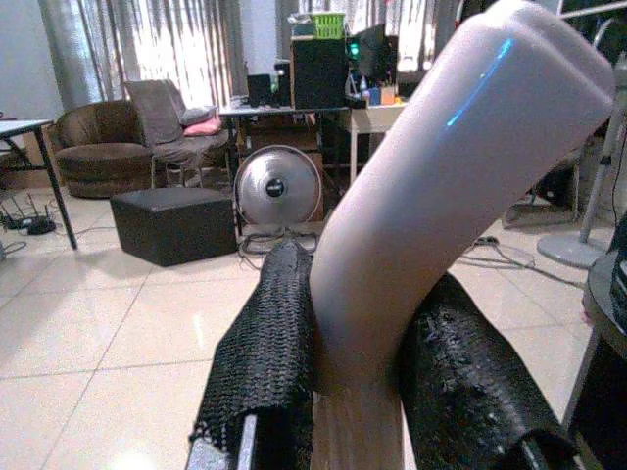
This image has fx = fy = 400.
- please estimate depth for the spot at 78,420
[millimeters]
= 1032
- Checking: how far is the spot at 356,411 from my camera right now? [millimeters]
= 79
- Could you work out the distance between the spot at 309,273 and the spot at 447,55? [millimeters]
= 46
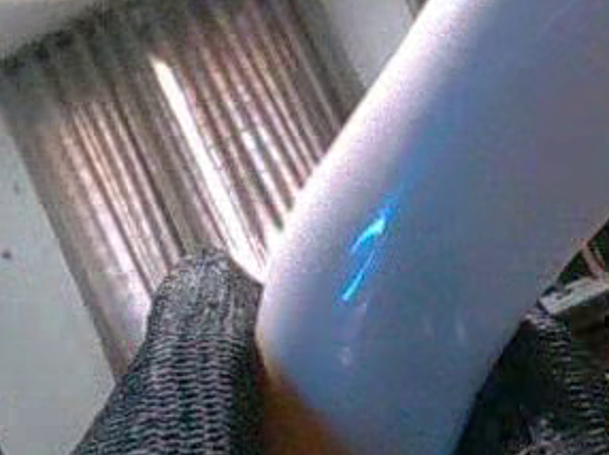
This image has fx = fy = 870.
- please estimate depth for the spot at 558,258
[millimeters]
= 73
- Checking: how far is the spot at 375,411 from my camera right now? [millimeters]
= 71
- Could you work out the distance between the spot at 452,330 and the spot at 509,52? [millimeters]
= 23
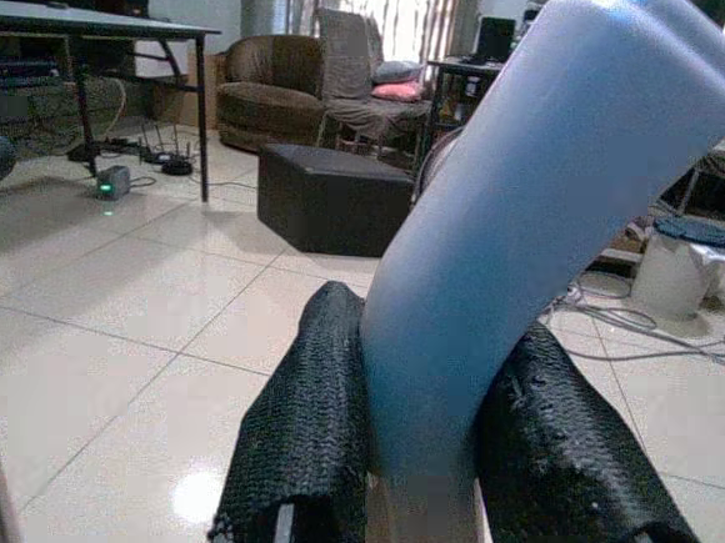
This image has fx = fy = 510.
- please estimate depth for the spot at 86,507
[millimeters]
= 775
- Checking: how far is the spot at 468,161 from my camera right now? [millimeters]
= 66
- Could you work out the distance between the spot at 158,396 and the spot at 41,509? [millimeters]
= 272
